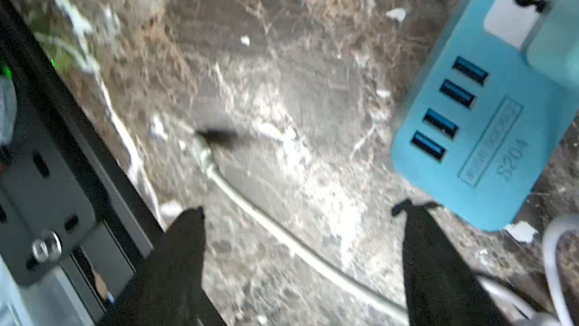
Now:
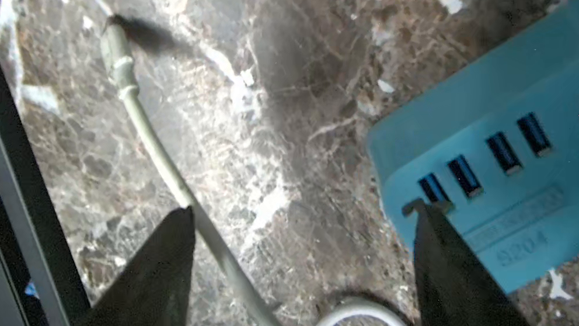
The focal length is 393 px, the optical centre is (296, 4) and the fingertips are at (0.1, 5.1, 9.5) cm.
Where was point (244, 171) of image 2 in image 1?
[317, 204]
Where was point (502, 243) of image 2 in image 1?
[495, 160]
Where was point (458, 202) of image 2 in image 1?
[446, 145]
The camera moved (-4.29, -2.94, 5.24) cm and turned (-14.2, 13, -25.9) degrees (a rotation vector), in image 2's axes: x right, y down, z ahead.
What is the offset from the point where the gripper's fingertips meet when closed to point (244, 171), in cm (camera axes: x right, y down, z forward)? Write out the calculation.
In image 1: (317, 204)
Lens distortion: small
Corrected for the turn = (317, 204) rotated by (14.2, -13, 25.9) degrees = (167, 71)
Parallax in y = 71 - 171 = -100 px
Pixels from centre = 71 - 4 = 67 px
Depth = (focal length * move down - pixels from centre * move ahead) / parallax = (393 * (-2.94) - 67 * 5.24) / (-100) = (-1155.42 - 351.08) / (-100) = -1506.5 / (-100) = 15.1 cm
Right of the camera: about -2.0 cm
Down from the camera: about 6.0 cm
From the fingertips = (right, down, depth) - fingertips = (-2.0, 6.0, 15.1) - (0.1, 5.1, 9.5) = (-2.1, 0.9, 5.6) cm
If I closed now, would that point be between the fingertips? no
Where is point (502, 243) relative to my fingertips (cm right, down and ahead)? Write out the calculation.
In image 1: (495, 160)
Lens distortion: small
Corrected for the turn = (495, 160) rotated by (14.2, -13, 25.9) degrees = (331, 94)
Parallax in x = 331 - 502 = -171 px
Pixels from centre = 331 - 296 = 35 px
Depth = (focal length * move right - pixels from centre * move ahead) / parallax = (393 * (-4.29) - 35 * 5.24) / (-171) = (-1685.97 - 183.4) / (-171) = -1869.37 / (-171) = 10.9 cm
Right of the camera: about 5.7 cm
Down from the camera: about 6.2 cm
From the fingertips = (right, down, depth) - fingertips = (5.7, 6.2, 10.9) - (0.1, 5.1, 9.5) = (5.6, 1.1, 1.4) cm
If I closed now, would that point be between the fingertips? no
